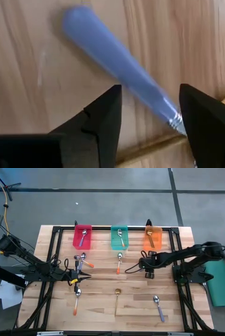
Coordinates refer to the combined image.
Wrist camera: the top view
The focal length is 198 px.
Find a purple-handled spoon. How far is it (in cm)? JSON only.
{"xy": [108, 56], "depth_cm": 11.3}
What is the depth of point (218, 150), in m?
0.067
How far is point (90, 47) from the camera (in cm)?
11.0
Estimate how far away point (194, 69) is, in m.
0.137
